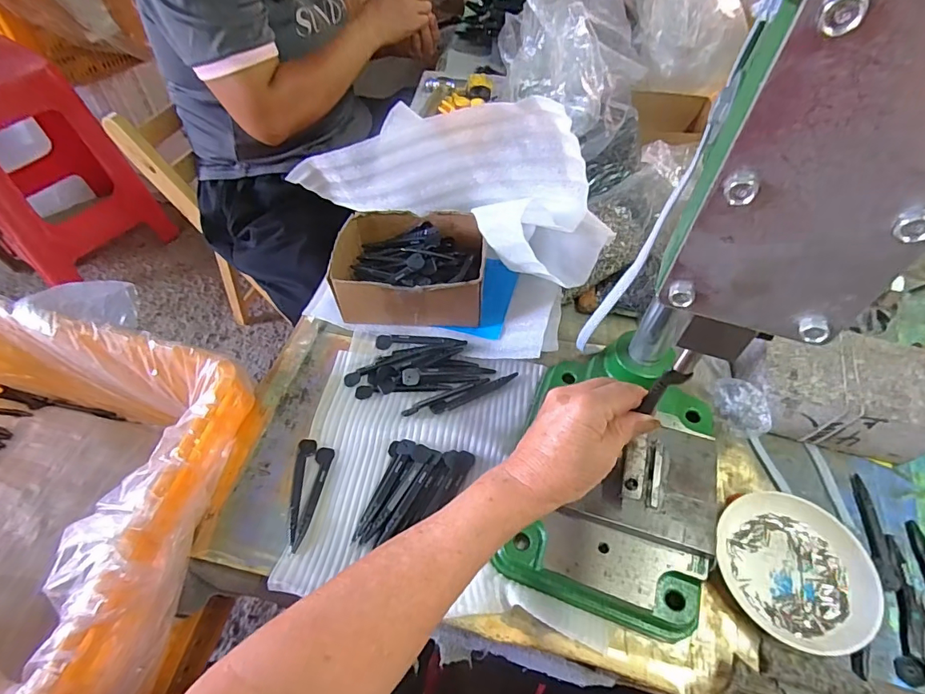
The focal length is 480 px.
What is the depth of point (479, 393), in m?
0.494
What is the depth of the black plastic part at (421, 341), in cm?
52.7
